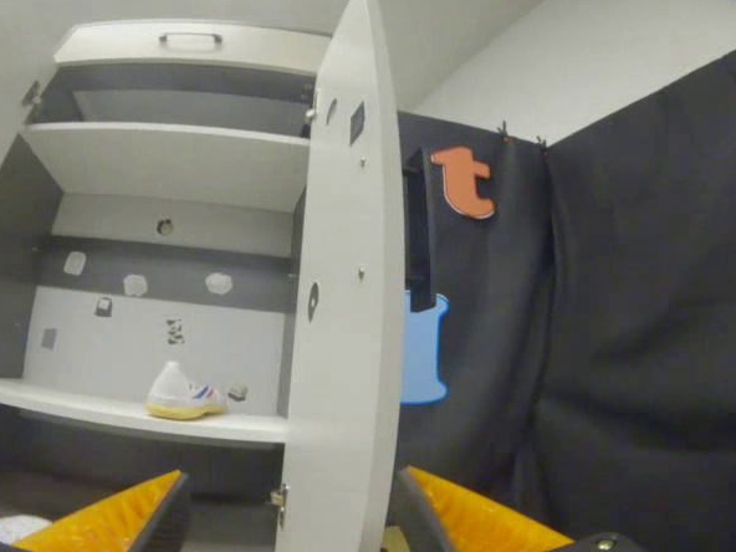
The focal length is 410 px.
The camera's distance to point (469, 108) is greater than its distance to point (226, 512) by 5 feet.
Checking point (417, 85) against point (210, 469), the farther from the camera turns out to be point (417, 85).
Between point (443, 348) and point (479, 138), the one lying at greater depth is point (479, 138).
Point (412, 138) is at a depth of 4 feet.
